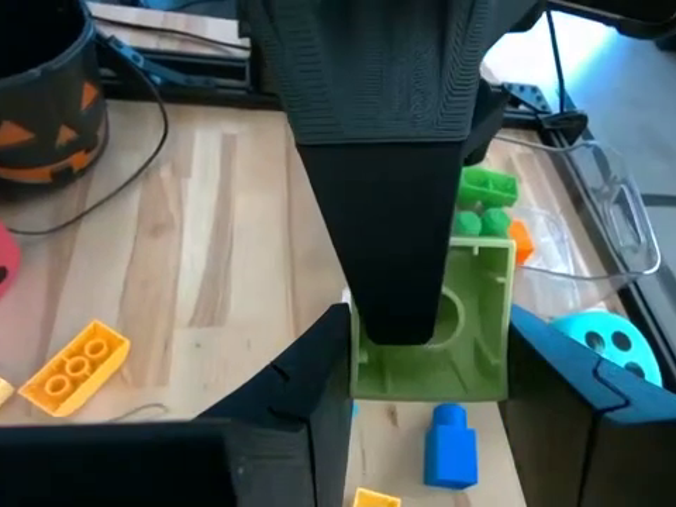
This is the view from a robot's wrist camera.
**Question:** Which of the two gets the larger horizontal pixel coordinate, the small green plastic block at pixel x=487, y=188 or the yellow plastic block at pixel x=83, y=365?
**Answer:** the small green plastic block

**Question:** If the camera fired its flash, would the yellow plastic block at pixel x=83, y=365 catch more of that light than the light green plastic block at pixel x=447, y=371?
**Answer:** no

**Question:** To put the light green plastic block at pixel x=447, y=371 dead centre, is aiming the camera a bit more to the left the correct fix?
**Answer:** no

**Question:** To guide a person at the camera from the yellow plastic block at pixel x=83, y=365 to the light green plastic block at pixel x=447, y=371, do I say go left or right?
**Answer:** right

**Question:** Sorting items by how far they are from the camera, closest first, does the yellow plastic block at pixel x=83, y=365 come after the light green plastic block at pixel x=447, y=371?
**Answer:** yes

